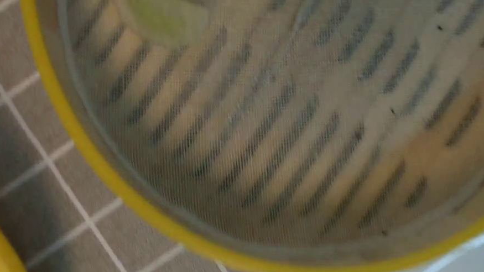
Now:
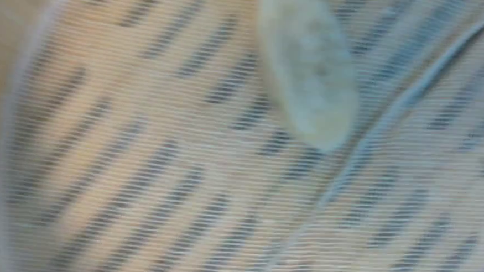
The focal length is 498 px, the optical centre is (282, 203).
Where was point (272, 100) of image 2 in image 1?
out of view
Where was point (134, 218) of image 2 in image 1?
[166, 57]
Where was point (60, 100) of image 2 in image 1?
out of view
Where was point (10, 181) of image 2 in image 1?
[78, 35]
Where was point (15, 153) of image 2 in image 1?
[79, 15]
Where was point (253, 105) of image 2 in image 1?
out of view
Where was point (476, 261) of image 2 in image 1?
[422, 64]
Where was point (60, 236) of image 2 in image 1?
[116, 74]
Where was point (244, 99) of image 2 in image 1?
out of view
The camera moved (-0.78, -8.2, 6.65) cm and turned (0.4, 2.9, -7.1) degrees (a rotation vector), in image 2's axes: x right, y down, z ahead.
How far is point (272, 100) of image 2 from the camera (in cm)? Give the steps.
In image 1: out of view, so can't triangulate
Depth ≈ 17.6 cm
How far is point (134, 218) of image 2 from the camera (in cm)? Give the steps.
In image 1: (166, 57)
Lens distortion: small
Without the rotation = (166, 57) rotated by (-0.4, -2.9, 7.1) degrees = (158, 44)
Disparity in y = 44 − 218 = -174 px
Pixels from centre = 44 − 203 = -159 px
Depth = (focal length × move down − pixels from centre × move ahead) ÷ disparity = (498 × (-8.2) − (-159) × 6.65) ÷ (-174) = (-4083.6 − (-1057.35)) ÷ (-174) = -3026.25 ÷ (-174) = 17.4 cm
